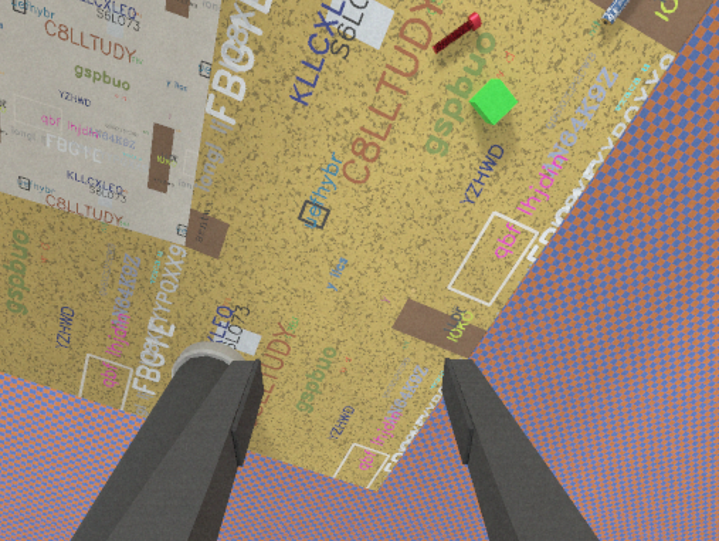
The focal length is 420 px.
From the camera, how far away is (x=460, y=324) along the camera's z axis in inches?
19.08

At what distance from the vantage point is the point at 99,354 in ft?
1.656

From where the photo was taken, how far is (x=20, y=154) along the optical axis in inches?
16.21

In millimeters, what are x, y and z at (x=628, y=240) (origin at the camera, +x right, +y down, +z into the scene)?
(771, -83, 1203)

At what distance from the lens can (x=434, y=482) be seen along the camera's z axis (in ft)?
5.257

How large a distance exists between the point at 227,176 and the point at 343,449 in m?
0.384

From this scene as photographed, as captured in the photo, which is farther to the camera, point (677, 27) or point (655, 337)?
point (655, 337)

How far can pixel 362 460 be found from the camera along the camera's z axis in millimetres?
573

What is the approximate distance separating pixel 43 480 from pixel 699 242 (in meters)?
2.437

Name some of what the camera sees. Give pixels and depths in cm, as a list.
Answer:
- bolt [458, 31]: 36.1 cm
- cube [492, 101]: 36.6 cm

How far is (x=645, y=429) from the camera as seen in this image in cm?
148.7

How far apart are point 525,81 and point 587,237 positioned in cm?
96.3

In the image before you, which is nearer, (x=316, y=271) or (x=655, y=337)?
(x=316, y=271)

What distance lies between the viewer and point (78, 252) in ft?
1.483

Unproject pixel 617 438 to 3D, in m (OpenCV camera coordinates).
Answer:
(0.944, 0.615, 1.504)

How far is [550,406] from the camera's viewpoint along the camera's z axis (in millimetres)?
1448

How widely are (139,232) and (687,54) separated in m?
1.253
